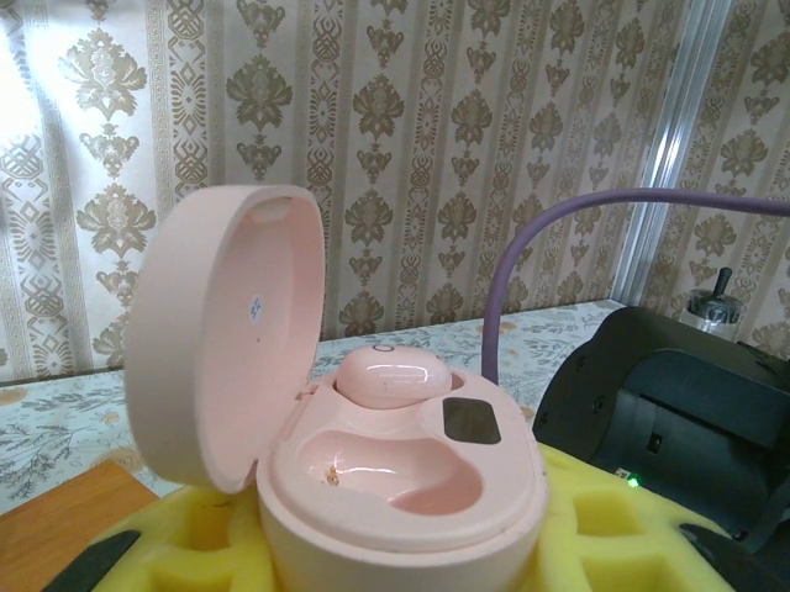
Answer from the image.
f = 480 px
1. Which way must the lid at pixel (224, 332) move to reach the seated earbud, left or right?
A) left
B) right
B
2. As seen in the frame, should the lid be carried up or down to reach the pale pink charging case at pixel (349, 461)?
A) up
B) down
B
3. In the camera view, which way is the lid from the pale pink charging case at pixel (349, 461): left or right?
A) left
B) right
A
